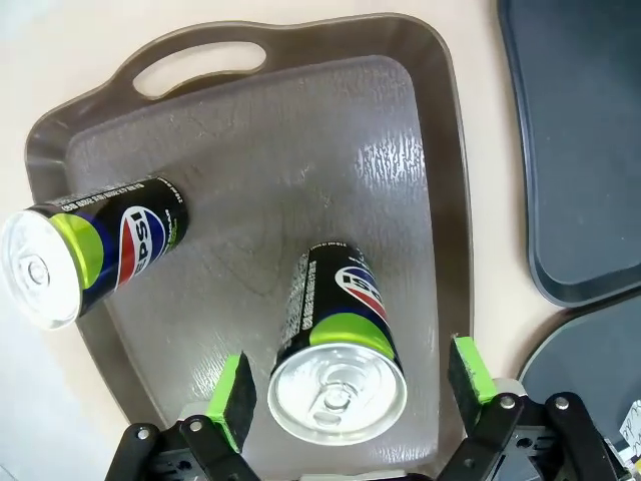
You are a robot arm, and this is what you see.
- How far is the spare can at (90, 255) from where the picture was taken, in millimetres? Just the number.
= 120
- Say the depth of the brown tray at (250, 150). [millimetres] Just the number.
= 207
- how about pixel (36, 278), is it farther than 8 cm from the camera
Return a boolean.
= true
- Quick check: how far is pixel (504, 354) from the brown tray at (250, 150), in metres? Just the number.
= 0.25
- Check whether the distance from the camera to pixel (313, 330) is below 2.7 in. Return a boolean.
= false
